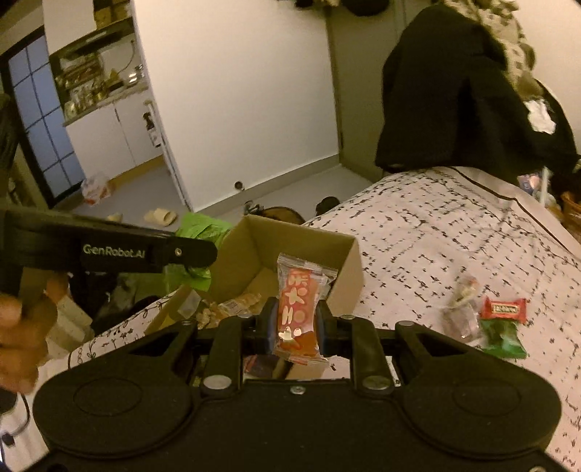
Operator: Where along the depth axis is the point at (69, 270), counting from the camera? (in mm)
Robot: 79 mm from the camera.
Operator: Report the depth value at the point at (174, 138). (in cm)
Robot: About 108.0 cm from the camera.
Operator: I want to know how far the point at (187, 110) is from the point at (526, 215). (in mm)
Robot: I'd say 1259 mm.
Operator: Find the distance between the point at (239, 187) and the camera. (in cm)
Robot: The camera is 138.0 cm from the point at (239, 187).
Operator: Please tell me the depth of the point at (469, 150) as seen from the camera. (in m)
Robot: Roughly 0.430 m from the viewpoint.
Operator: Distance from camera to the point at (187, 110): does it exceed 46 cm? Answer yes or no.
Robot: Yes
